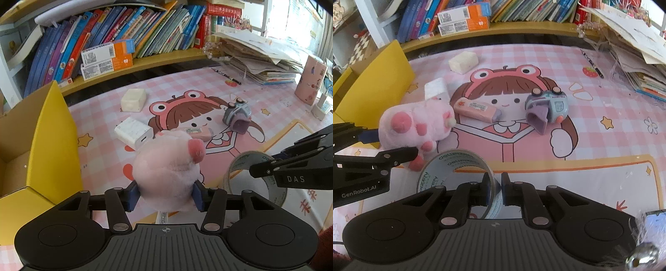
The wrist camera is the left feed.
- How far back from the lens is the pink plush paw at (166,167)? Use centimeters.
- Approximately 12.2 centimeters.
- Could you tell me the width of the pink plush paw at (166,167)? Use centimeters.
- The pink plush paw at (166,167): about 6.1 centimeters.
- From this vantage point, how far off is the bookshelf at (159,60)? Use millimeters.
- Maybe 425 millimeters.
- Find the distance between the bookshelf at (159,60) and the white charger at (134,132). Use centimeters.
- approx 30.4 centimeters
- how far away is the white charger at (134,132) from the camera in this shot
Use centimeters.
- It's about 23.8 centimeters away.
